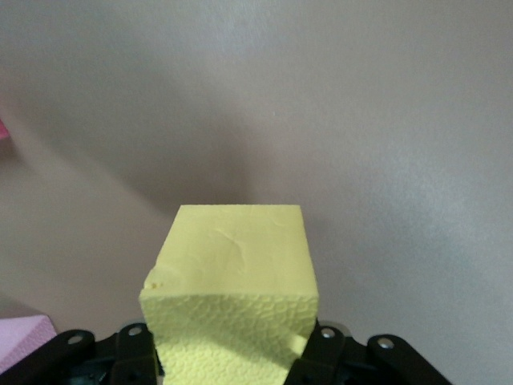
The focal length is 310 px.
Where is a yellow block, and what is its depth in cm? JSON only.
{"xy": [228, 298], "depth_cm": 10.1}
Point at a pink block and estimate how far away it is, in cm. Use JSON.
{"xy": [22, 334], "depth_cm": 26.3}
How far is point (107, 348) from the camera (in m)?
0.110
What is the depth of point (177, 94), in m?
0.207
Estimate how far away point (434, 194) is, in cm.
21.9
